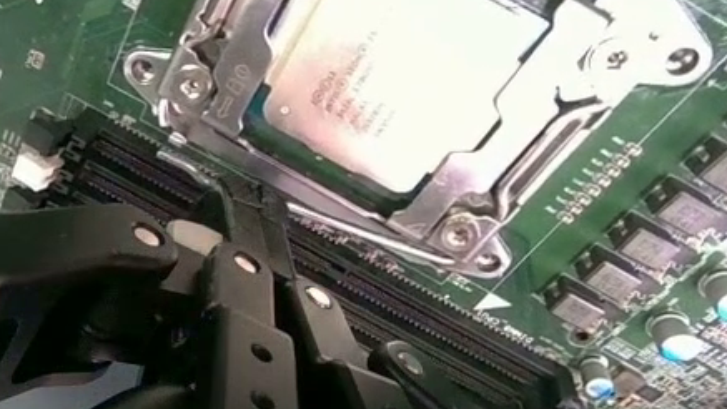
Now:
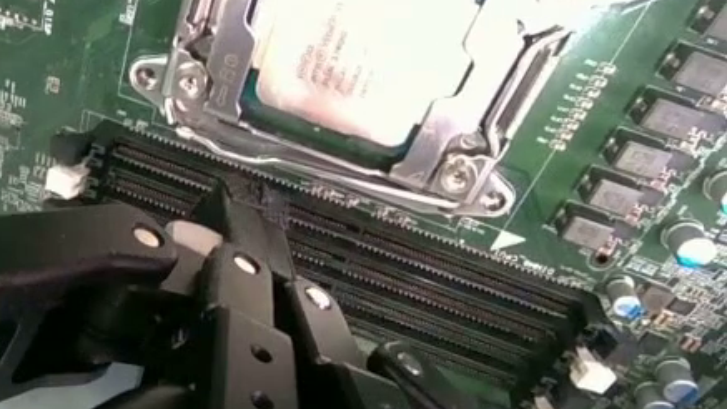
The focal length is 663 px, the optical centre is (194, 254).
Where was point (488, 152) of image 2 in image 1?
[494, 213]
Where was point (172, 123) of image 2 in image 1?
[163, 126]
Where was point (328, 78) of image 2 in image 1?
[344, 110]
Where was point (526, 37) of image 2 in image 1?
[561, 104]
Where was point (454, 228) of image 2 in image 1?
[442, 282]
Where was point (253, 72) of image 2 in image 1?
[264, 88]
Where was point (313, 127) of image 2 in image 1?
[316, 156]
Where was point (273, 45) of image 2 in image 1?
[292, 64]
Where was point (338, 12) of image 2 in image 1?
[369, 41]
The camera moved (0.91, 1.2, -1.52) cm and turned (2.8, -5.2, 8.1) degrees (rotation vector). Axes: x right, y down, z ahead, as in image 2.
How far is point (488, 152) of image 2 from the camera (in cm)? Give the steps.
In image 1: (494, 213)
Lens distortion: small
With the camera's turn undone = (494, 213) rotated by (-2.8, 5.2, -8.1) degrees = (561, 196)
Disparity in x = 561 − 488 = 73 px
Pixels from centre = 561 − 194 = 367 px
Depth = (focal length × move right − pixels from centre × move ahead) / disparity = (663 × 0.91 − 367 × (-1.52)) / 73 = (603.33 − (-557.84)) / 73 = 1161.17 / 73 = 15.9 cm
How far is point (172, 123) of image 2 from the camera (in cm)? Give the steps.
In image 1: (163, 126)
Lens distortion: small
With the camera's turn undone = (163, 126) rotated by (-2.8, 5.2, -8.1) degrees = (208, 161)
Disparity in y = 161 − 123 = 38 px
Pixels from centre = 161 − 254 = -93 px
Depth = (focal length × move down − pixels from centre × move ahead) / disparity = (663 × 1.2 − (-93) × (-1.52)) / 38 = (795.6 − 141.36) / 38 = 654.24 / 38 = 17.2 cm
